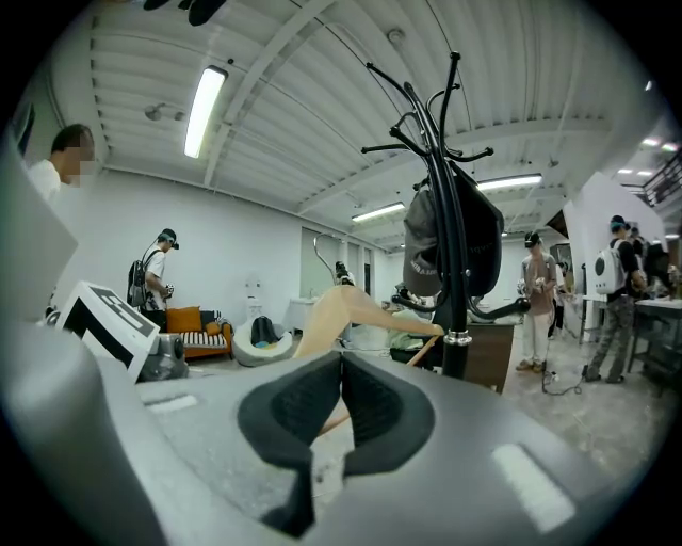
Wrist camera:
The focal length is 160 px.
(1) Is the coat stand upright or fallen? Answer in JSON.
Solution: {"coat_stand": "upright"}
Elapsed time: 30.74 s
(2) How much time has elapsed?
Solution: The elapsed time is 30.74 s.
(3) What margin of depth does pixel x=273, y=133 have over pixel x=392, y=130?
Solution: Around 1.4 m
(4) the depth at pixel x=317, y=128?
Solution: Around 1.6 m
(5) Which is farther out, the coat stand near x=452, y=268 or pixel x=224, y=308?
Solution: Pixel x=224, y=308
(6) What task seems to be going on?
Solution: Handling a clothes hanger at a rack
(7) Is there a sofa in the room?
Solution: Yes, there is a sofa against the wall.
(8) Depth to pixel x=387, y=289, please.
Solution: Around 5.5 m
